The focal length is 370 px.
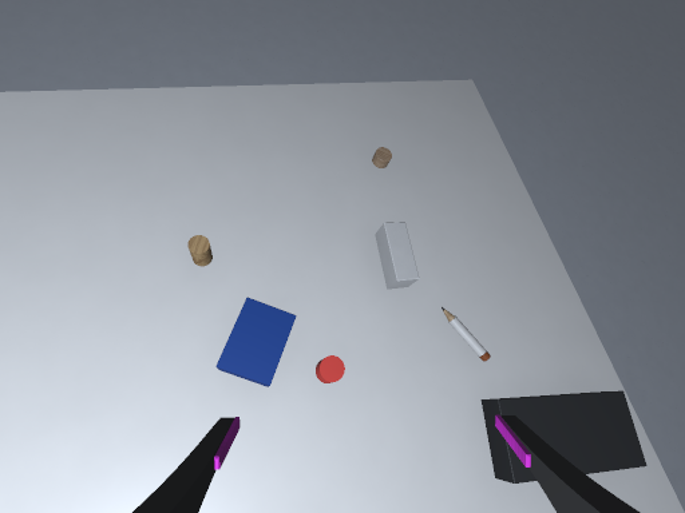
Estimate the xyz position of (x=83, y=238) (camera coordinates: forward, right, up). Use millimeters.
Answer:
(456, -321, 22)

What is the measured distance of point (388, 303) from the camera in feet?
1.712

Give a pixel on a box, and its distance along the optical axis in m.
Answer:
(570,430), 0.476 m

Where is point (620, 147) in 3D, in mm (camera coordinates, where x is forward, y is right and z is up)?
(2203, 1665, 654)

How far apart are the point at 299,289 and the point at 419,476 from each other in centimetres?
27.6

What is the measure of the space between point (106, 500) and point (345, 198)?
0.460 m

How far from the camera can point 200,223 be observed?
499mm

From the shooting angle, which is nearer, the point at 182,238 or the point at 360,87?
the point at 182,238

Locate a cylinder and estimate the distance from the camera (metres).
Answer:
[329,369], 0.440 metres

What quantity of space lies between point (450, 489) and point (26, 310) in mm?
539

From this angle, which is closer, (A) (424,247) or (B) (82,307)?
(B) (82,307)

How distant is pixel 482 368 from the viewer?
1.707ft

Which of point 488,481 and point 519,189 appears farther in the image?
point 519,189

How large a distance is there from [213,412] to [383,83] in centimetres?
60.7

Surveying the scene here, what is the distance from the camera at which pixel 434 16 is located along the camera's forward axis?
2.237 metres

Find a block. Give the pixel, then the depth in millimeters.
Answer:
(256, 342), 415 millimeters

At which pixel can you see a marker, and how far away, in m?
(467, 335), 0.519 m

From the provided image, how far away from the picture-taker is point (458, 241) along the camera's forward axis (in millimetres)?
591

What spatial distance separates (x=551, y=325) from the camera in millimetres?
575

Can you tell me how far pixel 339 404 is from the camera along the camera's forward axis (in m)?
0.456

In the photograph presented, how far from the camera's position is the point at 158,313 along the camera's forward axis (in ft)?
1.460
